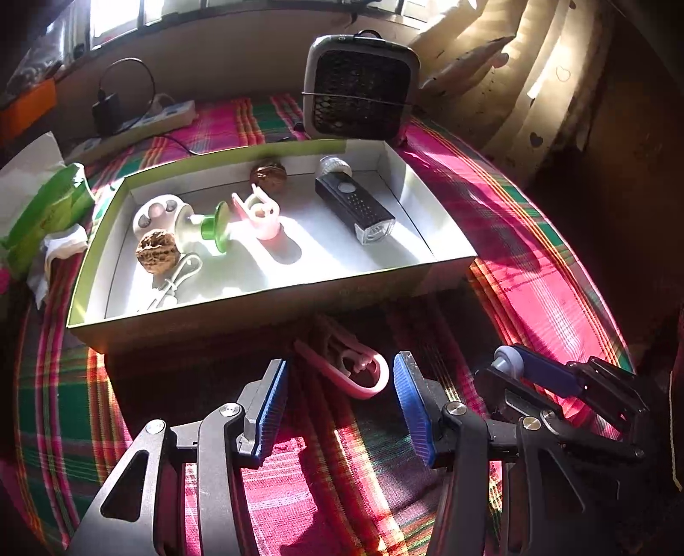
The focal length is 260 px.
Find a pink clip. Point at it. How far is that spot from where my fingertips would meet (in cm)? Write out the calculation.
Where the fingertips would meet: at (340, 359), depth ≈ 13.1 cm
Pink clip: at (333, 346), depth ≈ 12.5 cm
Forward = object depth - fingertip depth = 12.5 - 13.1 = -0.6 cm
Right of the fingertips ≈ -0.3 cm
Down from the fingertips ≈ -0.8 cm
Straight-line distance = √(forward² + right² + down²) = √((-0.6)² + (-0.3)² + (-0.8)²) = 1.0 cm
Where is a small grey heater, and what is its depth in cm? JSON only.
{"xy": [359, 80], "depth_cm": 19.6}
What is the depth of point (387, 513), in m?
0.092
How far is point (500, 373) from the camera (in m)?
0.112
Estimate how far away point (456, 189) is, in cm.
25.2
